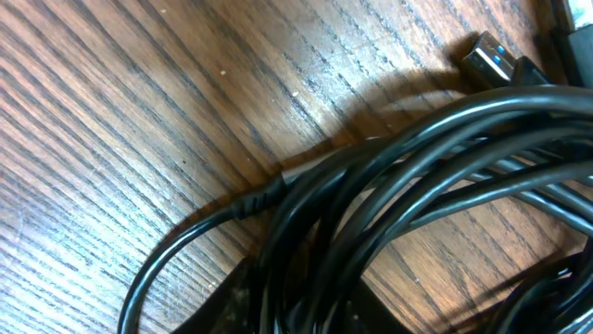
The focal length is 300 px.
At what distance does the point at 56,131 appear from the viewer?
0.254 feet

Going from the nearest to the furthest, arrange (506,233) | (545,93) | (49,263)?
(545,93), (49,263), (506,233)

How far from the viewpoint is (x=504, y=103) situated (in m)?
0.068

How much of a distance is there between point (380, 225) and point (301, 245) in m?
0.025

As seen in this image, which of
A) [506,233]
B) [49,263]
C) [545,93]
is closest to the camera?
[545,93]

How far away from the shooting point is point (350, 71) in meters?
0.084

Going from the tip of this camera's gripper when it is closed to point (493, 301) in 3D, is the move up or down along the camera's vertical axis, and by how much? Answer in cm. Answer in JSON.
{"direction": "down", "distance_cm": 2.0}

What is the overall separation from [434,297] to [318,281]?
61 mm

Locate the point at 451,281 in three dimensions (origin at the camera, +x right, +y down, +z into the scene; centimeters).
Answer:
(5.8, 4.3, 11.3)

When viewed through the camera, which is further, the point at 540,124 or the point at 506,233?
the point at 506,233

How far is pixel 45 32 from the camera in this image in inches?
2.78

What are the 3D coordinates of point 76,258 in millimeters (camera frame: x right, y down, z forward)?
(-66, 27, 88)

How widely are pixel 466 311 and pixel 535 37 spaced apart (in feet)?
0.329

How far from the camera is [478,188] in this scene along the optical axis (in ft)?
0.272

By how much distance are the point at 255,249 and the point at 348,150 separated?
44 mm

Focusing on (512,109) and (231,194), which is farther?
(231,194)

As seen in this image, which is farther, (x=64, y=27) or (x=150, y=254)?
(x=150, y=254)

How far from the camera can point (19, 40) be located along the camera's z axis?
70 millimetres

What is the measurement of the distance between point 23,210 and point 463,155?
0.119m

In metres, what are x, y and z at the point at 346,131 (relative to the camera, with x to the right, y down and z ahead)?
(0.014, -0.011, 0.089)

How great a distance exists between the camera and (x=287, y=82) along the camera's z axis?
0.082 m

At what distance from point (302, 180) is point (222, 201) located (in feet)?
0.085

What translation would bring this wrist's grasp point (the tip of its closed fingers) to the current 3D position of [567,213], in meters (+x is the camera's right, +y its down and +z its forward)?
(0.088, -0.019, 0.000)

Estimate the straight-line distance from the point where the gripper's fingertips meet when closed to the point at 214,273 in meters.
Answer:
0.026

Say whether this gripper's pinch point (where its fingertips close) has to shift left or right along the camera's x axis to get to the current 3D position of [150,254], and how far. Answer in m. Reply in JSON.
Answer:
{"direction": "left", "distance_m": 0.044}

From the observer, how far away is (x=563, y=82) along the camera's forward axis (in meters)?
0.094

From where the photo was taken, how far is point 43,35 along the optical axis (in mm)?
71
